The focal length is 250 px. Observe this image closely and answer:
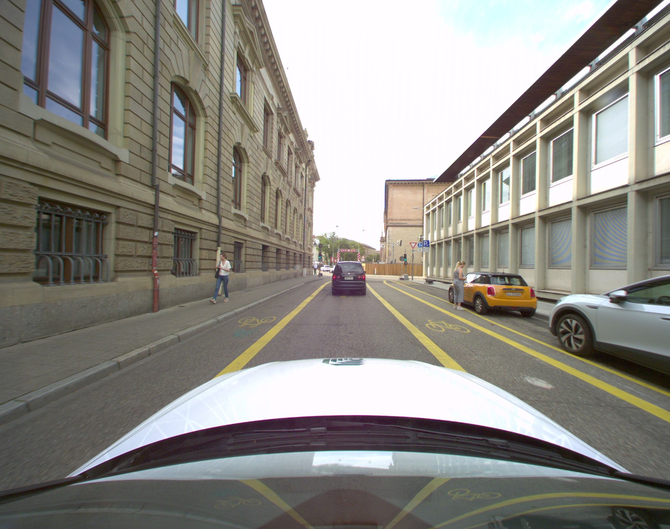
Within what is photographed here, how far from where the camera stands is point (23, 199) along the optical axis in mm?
4238

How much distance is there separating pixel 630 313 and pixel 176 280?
10460 mm

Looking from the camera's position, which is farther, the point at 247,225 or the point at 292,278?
the point at 292,278

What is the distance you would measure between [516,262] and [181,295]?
15846 mm

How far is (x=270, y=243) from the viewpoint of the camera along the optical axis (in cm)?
1807

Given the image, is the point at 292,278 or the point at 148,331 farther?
the point at 292,278

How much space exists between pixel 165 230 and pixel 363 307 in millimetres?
6756

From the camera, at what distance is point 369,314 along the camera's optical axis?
7672 millimetres

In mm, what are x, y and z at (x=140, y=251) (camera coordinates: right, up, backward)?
(-5306, 310, -6682)

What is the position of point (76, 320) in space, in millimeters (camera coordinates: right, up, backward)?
(-5279, -1131, -5031)

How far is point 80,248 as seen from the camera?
5.50 meters

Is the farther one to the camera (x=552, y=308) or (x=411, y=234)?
(x=411, y=234)

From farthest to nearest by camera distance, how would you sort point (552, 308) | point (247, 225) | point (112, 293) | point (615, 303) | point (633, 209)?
point (247, 225) → point (633, 209) → point (112, 293) → point (552, 308) → point (615, 303)

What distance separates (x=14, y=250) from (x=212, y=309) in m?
4.21

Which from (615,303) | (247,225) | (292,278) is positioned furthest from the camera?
(292,278)

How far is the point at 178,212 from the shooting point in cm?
809

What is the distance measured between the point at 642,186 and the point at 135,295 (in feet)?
48.7

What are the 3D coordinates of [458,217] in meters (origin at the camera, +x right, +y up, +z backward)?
(10.10, 3.80, -21.39)

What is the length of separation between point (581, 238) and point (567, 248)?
0.93 metres

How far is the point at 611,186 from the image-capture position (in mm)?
8818

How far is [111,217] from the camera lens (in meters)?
6.00

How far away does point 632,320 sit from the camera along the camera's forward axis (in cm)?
364

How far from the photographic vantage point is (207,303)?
869 centimetres
